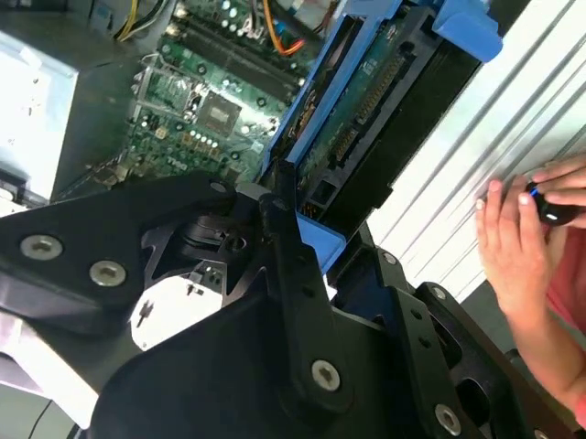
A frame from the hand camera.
(1) How much further from the camera does point (486, 233) appear to be than point (369, 401) (inches)?
Solution: 16.5
(2) How much further from the camera does point (101, 166) appear to be than point (448, 371) (inches)?
Solution: 13.5
(3) How much further from the camera does point (464, 238) appear to be than point (538, 226) (inches)?
Solution: 3.3
(4) What's the distance from my viewpoint to point (452, 259) (inches)?
Solution: 21.1
(5) How far is point (101, 166) from point (538, 226) (inches)?
Solution: 20.7
